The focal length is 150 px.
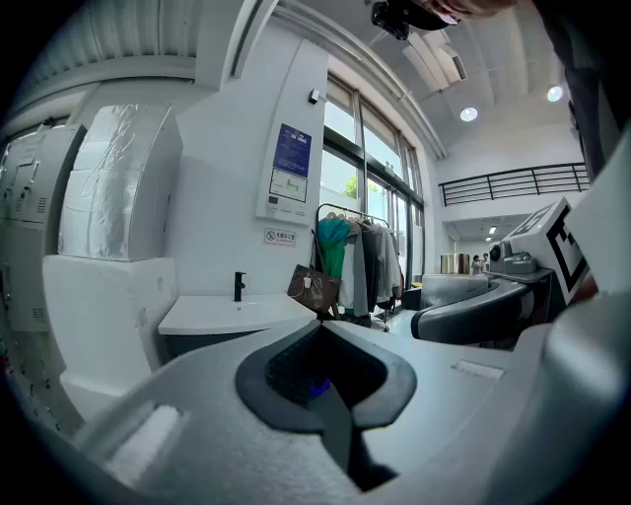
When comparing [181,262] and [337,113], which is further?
[337,113]

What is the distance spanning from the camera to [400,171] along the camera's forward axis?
277.2cm

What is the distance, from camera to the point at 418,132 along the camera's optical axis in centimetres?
288.5

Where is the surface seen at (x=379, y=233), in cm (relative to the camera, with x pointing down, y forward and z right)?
(-15.8, 126.4, 55.3)

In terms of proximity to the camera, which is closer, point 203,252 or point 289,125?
point 203,252

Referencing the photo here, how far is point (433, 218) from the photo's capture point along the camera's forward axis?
10.048 ft

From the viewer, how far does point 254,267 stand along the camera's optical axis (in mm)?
961

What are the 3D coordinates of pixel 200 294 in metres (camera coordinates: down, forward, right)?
(0.266, 0.757, -0.710)

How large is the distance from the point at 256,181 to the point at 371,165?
1.826 meters

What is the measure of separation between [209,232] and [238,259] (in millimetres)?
250

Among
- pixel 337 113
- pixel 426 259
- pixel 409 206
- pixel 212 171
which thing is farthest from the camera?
pixel 426 259

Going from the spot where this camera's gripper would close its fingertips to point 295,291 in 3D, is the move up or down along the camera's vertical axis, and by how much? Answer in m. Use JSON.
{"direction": "down", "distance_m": 0.240}

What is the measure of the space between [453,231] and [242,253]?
5613 millimetres

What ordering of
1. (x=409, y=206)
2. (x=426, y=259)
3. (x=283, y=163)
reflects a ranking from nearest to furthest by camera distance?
(x=283, y=163) < (x=409, y=206) < (x=426, y=259)

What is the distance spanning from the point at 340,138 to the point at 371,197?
0.962 metres

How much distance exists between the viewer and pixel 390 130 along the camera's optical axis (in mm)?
2765

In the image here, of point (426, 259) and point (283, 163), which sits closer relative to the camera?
point (283, 163)

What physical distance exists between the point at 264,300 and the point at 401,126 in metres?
4.520

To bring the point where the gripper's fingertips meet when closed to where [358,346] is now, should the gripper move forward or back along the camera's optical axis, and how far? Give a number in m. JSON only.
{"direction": "back", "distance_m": 0.040}

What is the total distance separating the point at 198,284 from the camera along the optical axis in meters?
0.753

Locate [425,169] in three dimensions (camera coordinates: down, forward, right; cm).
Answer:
(-216.7, 313.6, 286.5)

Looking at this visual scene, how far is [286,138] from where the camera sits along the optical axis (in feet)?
3.374

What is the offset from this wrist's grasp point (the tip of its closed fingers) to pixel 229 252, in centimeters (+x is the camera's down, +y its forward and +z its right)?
(-4.6, 75.9, -56.6)

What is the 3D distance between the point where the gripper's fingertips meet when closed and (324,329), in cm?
1.3

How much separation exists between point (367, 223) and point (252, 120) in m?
1.297

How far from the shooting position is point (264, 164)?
37.30 inches

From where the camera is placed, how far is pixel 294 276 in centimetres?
110.7
